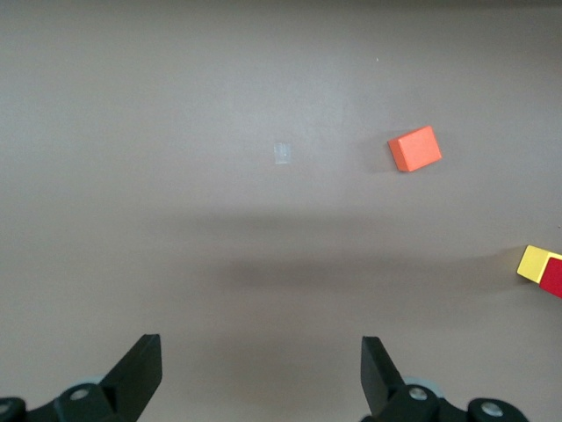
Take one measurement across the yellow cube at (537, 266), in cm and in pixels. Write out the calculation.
Real size ≈ 4.9 cm
Edges: (532, 279), (545, 250)
Size in pixels = √((545 - 532)² + (279 - 250)²) = 32 px
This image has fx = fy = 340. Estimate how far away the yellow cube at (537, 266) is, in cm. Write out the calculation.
Distance from the camera = focal length × real size / size in pixels = 340 × 4.9 / 32 = 52.1 cm
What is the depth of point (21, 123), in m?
0.516
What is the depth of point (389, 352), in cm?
57.6
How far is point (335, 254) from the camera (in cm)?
54.9
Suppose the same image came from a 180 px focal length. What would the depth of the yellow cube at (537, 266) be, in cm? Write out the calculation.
Distance from the camera = focal length × real size / size in pixels = 180 × 4.9 / 32 = 27.6 cm
